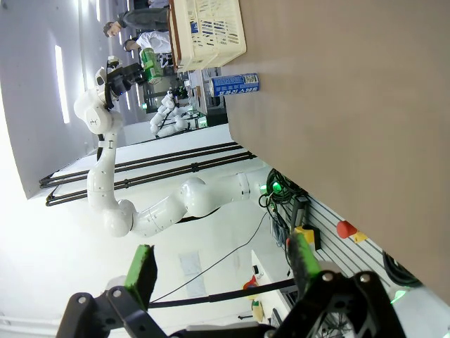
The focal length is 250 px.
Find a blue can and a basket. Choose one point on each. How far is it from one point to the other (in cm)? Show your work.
Blue can: at (241, 84), depth ≈ 66.2 cm
Basket: at (205, 27), depth ≈ 66.0 cm
Offset in the image plane ≈ 21.1 cm
Depth offset = 66.2 - 66.0 = 0.2 cm
Straight-line distance = √(offset in the image plane² + depth offset²) = √(21.1² + 0.2²) = 21.1 cm
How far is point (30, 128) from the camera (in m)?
1.926
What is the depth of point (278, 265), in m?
1.120
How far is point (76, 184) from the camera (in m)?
1.666
